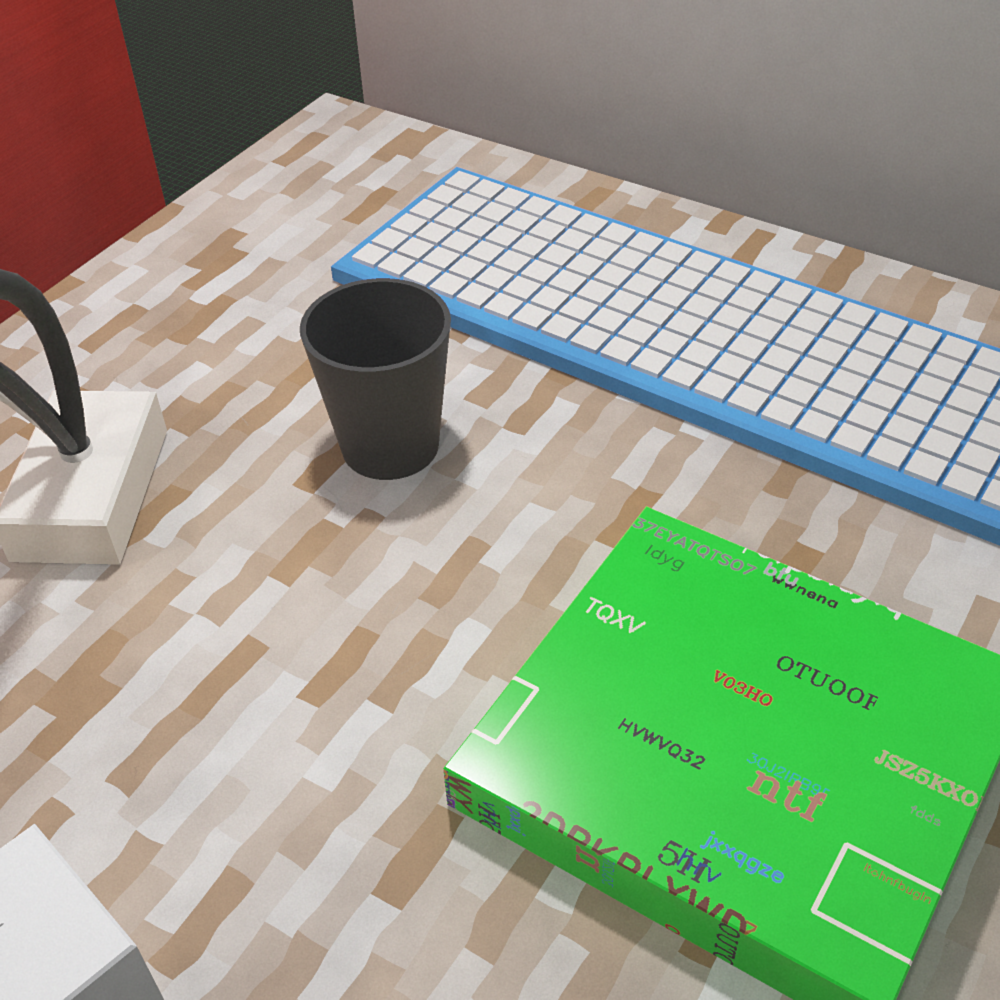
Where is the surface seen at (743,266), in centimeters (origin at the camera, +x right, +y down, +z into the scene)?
(14.1, -13.5, 73.9)

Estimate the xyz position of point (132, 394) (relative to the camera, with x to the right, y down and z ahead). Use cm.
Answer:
(-18.8, -5.4, 65.3)

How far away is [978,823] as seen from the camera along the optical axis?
0.503m

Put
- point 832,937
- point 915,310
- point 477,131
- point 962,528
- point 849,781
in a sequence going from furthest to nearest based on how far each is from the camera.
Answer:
point 477,131 → point 915,310 → point 962,528 → point 849,781 → point 832,937

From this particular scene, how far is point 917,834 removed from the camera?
1.539ft

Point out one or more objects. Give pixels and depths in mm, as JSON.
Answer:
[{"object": "cup", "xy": [382, 399], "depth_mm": 599}]

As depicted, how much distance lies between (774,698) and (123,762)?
27.1 centimetres

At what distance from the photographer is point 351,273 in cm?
75.3

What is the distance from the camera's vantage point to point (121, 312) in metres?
0.754

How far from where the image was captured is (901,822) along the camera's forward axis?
47.3 centimetres

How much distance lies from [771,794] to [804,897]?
0.042m

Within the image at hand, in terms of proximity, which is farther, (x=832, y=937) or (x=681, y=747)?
(x=681, y=747)

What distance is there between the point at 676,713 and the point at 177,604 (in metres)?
0.239

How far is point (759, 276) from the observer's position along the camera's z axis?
28.82 inches

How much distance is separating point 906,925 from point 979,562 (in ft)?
0.693

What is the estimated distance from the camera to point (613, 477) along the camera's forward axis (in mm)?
645

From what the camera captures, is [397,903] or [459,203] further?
[459,203]

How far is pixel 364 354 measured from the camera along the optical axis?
2.147 feet
